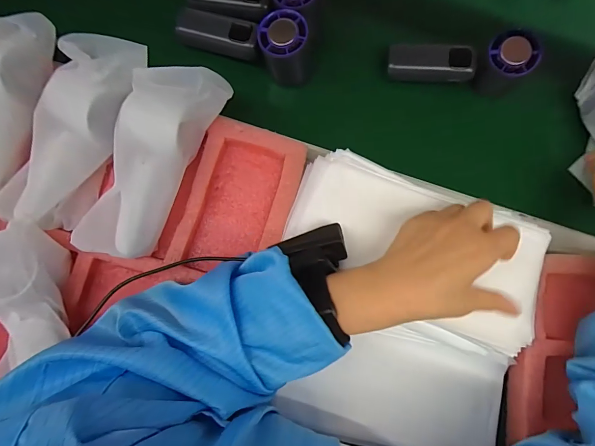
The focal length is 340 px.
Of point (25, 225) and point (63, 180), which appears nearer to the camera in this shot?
point (25, 225)

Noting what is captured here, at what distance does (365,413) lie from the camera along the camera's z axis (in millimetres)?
353

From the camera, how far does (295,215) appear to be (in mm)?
333

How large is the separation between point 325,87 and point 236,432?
354mm

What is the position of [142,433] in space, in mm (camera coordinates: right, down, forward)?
(-87, 118, 190)

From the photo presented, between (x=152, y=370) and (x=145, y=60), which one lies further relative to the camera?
(x=145, y=60)

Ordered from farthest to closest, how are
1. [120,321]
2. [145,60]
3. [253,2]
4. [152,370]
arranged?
1. [253,2]
2. [145,60]
3. [120,321]
4. [152,370]

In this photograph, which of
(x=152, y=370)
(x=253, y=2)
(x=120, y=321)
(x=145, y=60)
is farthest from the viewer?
(x=253, y=2)

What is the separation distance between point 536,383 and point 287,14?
44.5 centimetres

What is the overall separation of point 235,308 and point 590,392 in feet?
1.01

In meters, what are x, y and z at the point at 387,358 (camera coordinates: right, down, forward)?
(0.097, 0.145, 0.363)

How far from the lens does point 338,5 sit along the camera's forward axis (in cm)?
43.6

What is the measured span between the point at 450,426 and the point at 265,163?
1.106 feet

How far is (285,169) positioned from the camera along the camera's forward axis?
347 mm

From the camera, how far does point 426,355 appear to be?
1.196 feet

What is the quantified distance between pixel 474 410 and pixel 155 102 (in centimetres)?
43.6

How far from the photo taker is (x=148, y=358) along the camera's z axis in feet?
0.77

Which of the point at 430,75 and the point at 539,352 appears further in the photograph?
the point at 430,75

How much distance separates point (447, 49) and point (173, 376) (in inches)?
16.11

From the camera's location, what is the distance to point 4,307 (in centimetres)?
28.2

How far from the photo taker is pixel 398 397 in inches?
14.06

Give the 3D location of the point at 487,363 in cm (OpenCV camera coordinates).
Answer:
(20.1, 14.9, 35.8)

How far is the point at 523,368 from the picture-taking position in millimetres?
342
